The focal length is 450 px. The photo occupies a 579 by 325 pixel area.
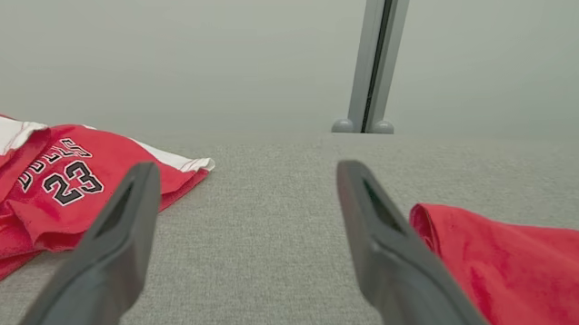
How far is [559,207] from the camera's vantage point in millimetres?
378

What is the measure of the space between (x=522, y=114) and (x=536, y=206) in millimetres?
554

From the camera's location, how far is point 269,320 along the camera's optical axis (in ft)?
0.82

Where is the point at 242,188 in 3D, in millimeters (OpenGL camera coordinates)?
(-38, -21, -363)

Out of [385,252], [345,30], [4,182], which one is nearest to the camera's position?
[385,252]

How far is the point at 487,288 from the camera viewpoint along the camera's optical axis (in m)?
0.24

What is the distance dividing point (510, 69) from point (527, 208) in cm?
52.6

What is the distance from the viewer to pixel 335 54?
2.530ft

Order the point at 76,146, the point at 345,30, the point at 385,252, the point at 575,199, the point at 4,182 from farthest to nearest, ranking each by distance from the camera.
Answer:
the point at 345,30
the point at 575,199
the point at 76,146
the point at 4,182
the point at 385,252

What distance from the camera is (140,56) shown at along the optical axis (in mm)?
737

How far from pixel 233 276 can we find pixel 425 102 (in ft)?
2.13

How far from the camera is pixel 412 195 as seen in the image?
0.37 m

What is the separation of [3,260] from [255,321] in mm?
156

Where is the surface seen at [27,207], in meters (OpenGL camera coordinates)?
(-0.164, -0.029, -0.270)

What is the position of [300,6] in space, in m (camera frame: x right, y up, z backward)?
(0.018, 0.255, -0.723)

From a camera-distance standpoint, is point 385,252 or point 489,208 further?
point 489,208

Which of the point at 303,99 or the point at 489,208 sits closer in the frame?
the point at 489,208

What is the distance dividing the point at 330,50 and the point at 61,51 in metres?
0.46

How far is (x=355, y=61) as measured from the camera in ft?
2.57

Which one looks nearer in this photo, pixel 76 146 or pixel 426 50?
pixel 76 146

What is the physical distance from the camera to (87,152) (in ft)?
1.10

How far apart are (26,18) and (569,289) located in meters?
0.78

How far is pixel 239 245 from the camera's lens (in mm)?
300
